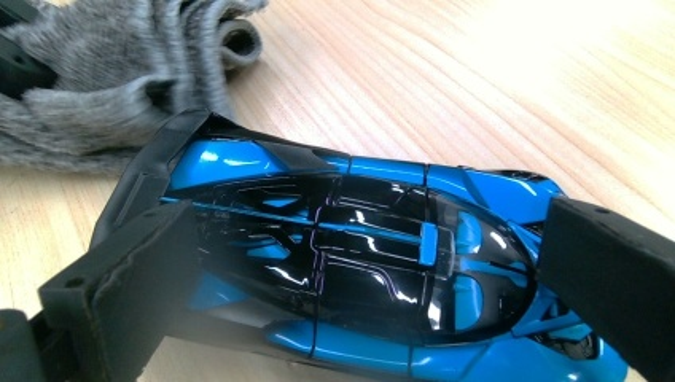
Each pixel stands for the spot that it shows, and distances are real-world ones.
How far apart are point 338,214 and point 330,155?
0.03 meters

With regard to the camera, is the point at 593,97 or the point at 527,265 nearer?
the point at 527,265

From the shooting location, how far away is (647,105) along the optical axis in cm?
15.1

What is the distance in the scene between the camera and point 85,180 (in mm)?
141

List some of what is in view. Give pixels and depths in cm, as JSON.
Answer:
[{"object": "sock", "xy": [97, 96], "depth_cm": 11.5}, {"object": "car", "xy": [351, 257], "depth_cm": 8.8}]

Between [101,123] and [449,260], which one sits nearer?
[449,260]

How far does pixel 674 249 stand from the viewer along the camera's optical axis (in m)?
0.06

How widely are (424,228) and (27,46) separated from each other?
149 mm

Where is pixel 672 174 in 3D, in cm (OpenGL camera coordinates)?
(13.1, 0.6, -13.4)

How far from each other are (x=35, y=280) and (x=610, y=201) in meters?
0.21

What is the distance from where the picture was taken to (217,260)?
0.10 metres

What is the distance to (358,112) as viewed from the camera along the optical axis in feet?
0.51

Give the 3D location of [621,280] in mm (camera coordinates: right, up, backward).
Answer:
(54, -17, -65)

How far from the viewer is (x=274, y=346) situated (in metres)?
0.09

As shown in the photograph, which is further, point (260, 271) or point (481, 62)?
point (481, 62)

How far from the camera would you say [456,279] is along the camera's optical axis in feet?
0.30

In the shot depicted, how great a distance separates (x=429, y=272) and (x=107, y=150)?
0.13 metres

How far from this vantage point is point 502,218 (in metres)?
0.10
